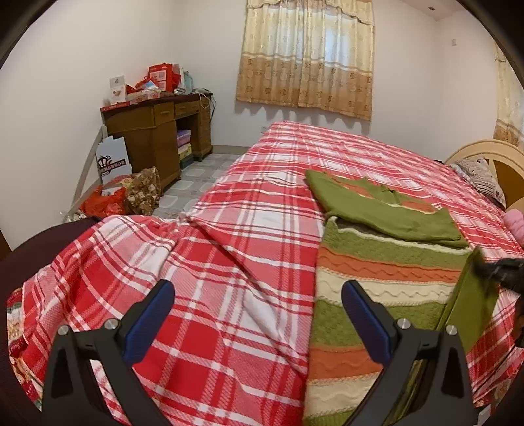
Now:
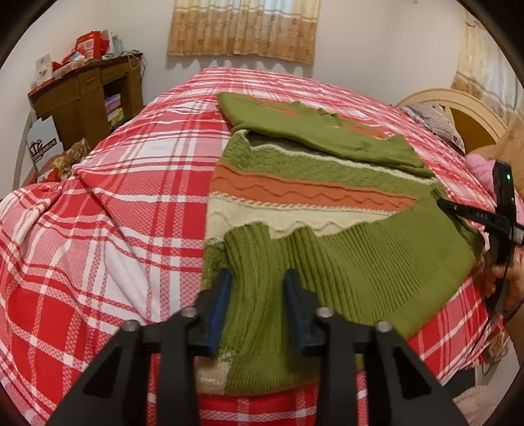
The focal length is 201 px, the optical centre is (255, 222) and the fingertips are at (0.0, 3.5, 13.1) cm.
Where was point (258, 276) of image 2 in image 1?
[348, 320]
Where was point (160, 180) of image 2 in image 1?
[280, 250]
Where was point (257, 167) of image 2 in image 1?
[343, 248]
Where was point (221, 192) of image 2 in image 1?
[325, 267]
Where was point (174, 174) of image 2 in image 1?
[289, 247]
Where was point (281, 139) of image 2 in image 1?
[357, 224]
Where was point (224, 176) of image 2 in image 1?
[326, 256]
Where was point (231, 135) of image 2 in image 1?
[325, 219]
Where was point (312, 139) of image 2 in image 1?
[378, 223]
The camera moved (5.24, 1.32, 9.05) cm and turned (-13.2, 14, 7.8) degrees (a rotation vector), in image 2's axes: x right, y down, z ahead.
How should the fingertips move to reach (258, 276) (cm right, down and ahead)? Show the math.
Same point in image 1: (348, 320)
Lens distortion: too large to triangulate
Estimated depth: about 10.5 cm
Right of the camera = (x - centre x) * depth / focal length = (258 - 255) * 10.5 / 201 = 0.2 cm
Down from the camera = (y - centre y) * depth / focal length = (276 - 222) * 10.5 / 201 = 2.8 cm
From the fingertips = (right, down, depth) - fingertips = (0.2, 2.8, 10.5) - (0.0, 3.5, 13.1) = (0.2, -0.7, -2.6) cm
Is that point where the fingertips would close? maybe
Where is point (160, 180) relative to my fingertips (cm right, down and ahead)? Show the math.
Same point in image 1: (280, 250)
Lens distortion: too large to triangulate
Estimated depth: about 16.0 cm
Right of the camera: about -8.3 cm
Down from the camera: about -3.7 cm
From the fingertips = (right, down, depth) - fingertips = (-8.3, -3.7, 16.0) - (0.0, 3.5, 13.1) = (-8.3, -7.2, 2.9) cm
Is that point where the fingertips would close? no
